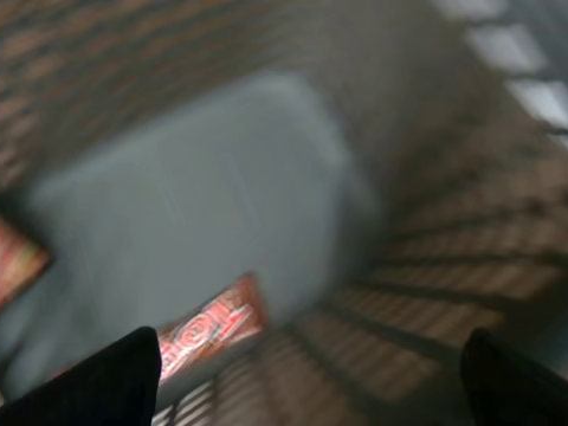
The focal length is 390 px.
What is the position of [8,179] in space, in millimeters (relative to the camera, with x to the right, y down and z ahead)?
(-228, -28, 332)

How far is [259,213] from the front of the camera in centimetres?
37.4

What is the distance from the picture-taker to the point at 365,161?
1.261 feet

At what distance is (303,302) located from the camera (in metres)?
0.356

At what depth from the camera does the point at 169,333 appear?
33.5 cm

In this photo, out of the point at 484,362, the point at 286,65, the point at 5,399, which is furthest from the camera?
the point at 286,65

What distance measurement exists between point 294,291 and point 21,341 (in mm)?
231

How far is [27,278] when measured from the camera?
0.317m

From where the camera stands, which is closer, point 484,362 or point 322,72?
point 484,362

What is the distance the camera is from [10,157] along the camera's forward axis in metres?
0.312

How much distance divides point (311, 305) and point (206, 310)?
95 millimetres

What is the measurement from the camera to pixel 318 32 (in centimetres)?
34.3

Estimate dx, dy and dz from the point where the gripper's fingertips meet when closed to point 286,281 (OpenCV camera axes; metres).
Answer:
(-0.002, 0.030, 0.265)

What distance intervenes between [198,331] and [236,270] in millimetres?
62

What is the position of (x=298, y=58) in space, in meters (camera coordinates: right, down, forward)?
(0.015, -0.150, 0.373)

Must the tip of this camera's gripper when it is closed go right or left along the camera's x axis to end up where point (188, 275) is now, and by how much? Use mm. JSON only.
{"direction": "left", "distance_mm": 91}

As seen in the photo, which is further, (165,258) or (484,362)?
(165,258)

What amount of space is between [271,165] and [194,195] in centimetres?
8.0

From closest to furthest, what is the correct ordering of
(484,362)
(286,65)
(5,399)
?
(484,362) < (5,399) < (286,65)

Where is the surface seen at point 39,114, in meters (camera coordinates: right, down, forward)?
(-0.179, -0.072, 0.292)

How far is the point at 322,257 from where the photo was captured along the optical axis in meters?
0.369

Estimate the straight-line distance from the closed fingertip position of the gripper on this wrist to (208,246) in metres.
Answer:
0.277

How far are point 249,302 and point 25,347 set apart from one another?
0.186 m

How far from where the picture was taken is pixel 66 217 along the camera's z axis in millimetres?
354

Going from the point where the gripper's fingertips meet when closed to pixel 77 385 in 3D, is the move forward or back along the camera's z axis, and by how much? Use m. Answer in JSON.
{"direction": "back", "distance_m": 0.026}

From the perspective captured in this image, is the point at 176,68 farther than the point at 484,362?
Yes

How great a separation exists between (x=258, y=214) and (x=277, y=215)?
0.018m
